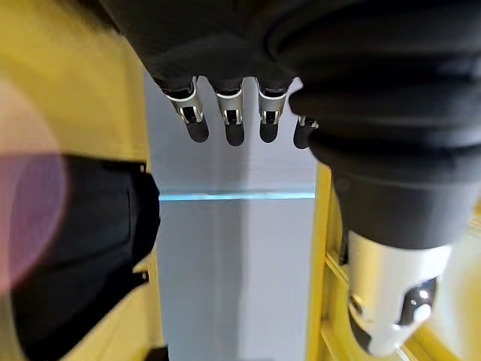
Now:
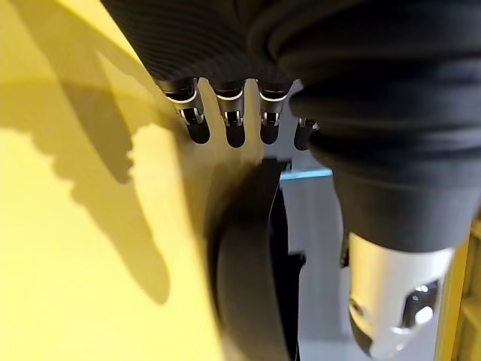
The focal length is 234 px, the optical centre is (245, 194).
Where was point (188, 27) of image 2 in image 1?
on the gripper
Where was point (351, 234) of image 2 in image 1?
on the gripper
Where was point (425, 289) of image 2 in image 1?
on the gripper
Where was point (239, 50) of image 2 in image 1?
on the gripper
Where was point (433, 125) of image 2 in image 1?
on the gripper
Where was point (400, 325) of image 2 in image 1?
on the gripper
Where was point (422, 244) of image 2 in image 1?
on the gripper
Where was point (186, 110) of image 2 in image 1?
on the gripper
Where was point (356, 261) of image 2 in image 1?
on the gripper
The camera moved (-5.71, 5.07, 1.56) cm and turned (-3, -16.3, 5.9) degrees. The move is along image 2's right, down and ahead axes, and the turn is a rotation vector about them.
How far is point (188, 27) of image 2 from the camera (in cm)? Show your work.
In image 1: it moves with the camera, so can't triangulate
Depth by eye ≈ 6.5 cm
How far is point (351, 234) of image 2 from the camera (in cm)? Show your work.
In image 1: it moves with the camera, so can't triangulate
Depth by eye ≈ 7.0 cm
